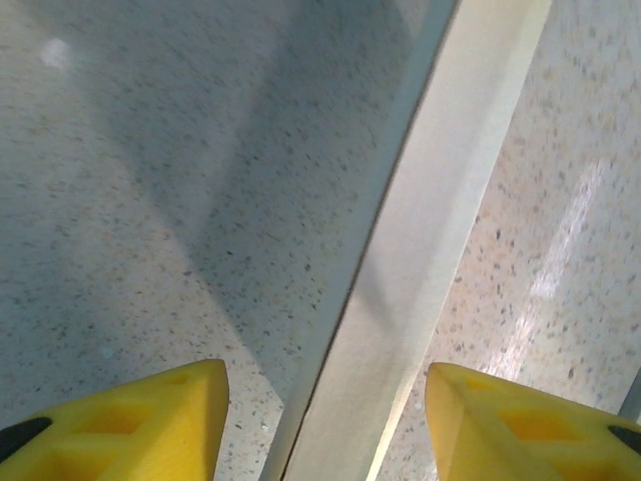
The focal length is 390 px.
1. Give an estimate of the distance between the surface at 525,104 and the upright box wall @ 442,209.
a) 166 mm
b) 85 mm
a
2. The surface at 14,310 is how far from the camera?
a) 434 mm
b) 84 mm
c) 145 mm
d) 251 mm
d
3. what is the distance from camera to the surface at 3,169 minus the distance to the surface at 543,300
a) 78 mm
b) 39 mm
b
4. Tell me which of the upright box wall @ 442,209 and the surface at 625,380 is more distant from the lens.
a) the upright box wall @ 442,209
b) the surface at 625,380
b
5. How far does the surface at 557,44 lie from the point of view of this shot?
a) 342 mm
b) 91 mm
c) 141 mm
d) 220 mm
d
